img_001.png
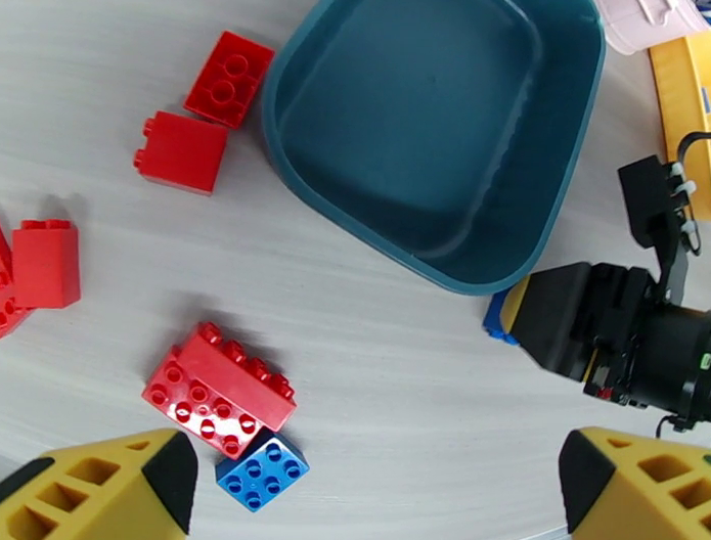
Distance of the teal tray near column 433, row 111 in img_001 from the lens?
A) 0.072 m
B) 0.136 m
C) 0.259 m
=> C
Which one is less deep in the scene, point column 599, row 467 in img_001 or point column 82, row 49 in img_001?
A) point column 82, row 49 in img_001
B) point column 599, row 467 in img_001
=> B
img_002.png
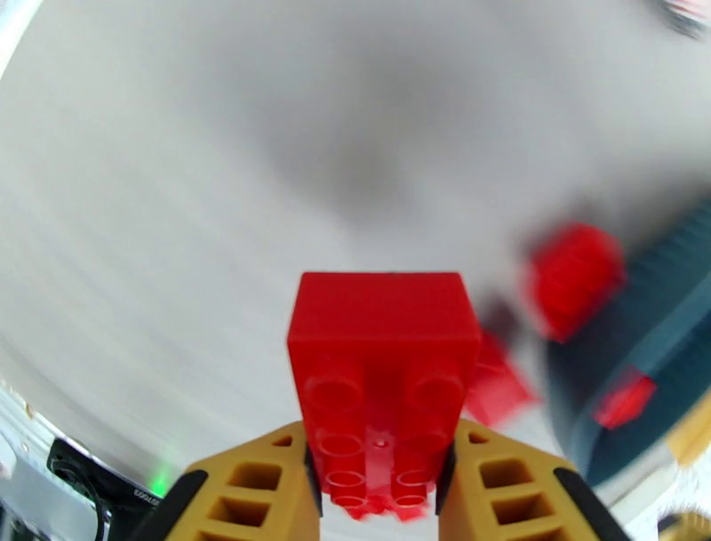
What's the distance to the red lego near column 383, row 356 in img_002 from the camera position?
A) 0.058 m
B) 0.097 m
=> A
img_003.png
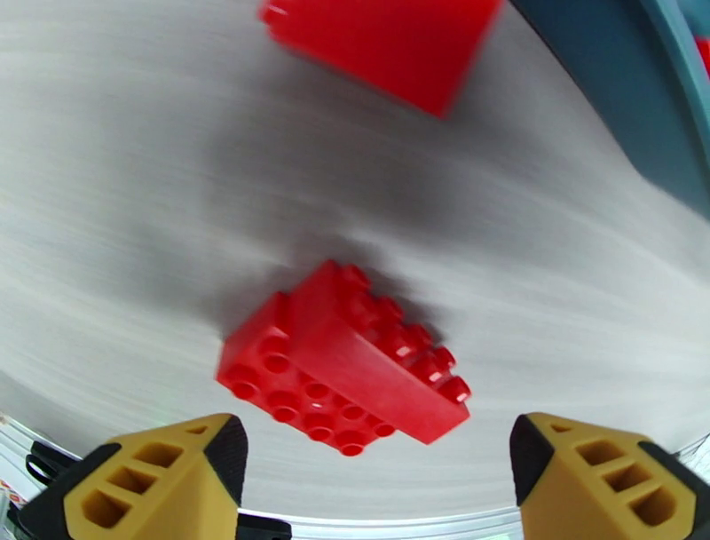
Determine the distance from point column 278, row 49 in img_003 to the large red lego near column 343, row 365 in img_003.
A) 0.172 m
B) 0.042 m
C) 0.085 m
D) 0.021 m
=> C
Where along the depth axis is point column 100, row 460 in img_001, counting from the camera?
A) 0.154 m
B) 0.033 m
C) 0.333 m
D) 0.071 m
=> D
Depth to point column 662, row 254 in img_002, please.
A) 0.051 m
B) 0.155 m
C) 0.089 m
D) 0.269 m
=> B
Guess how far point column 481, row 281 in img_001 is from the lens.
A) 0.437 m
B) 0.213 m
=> B
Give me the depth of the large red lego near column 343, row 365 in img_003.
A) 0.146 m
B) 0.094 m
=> B
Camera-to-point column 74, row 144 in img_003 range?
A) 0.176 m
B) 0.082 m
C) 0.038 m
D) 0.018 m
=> B
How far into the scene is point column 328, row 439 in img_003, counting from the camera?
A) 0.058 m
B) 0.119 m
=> B
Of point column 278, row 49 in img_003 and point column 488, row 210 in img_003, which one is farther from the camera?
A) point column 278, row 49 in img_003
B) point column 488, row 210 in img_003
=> B
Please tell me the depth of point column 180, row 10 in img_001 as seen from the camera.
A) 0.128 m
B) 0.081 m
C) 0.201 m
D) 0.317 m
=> C
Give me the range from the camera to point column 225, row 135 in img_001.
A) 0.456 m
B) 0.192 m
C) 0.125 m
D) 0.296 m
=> B
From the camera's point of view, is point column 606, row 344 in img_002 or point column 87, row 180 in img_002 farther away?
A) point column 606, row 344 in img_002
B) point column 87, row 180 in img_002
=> A
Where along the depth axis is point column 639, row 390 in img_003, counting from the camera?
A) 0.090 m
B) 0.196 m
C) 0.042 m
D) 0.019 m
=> B
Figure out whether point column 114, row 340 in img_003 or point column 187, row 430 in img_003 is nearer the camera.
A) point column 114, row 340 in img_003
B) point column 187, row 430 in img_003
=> B
